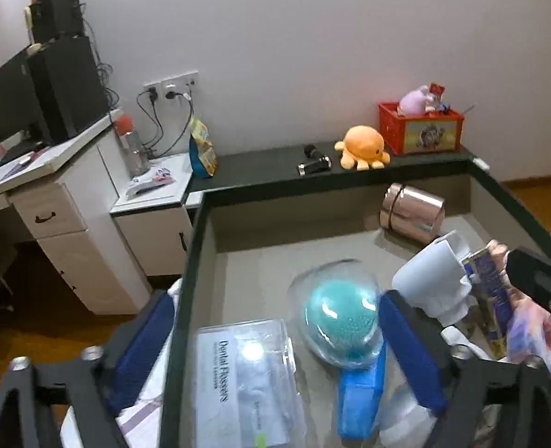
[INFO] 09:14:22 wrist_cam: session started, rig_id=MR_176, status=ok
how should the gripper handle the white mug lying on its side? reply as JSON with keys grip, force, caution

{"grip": "pinch across the body or by the rim", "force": "gentle but firm", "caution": "it may be breakable and other items are close by, so lift slowly"}

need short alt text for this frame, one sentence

A robot gripper's view into an open dark-rimmed bin of mixed household items, with a small orange toy on the surface behind it.

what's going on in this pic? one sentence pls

Dark gripper fingers are in front of a bin holding a mug, a clear container with something teal in it and other small items, in a room with white cabinets and a black speaker-like box on the left.

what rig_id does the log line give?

MR_176

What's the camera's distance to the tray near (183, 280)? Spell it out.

eighteen centimetres

